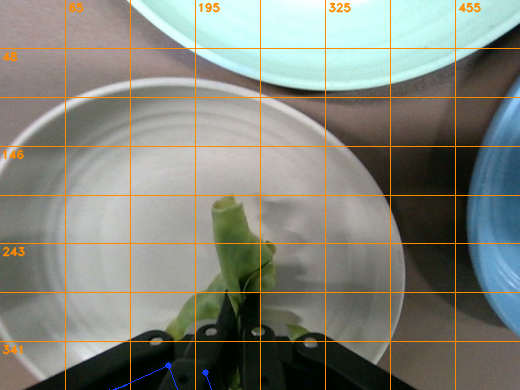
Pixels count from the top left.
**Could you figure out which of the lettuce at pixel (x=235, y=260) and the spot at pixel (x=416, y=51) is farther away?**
lettuce at pixel (x=235, y=260)

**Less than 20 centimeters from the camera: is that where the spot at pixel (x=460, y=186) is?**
yep

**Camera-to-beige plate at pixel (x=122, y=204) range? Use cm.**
15.4

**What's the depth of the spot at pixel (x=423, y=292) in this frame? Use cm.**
17.4

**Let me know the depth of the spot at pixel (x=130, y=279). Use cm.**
17.0

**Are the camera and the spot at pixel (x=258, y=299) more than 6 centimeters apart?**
yep

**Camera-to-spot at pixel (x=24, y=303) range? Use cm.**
16.0

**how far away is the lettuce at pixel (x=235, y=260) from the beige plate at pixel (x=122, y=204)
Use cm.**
6.3

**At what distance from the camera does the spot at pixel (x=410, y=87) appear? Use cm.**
13.6

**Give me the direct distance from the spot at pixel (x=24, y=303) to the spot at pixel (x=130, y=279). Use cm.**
5.3

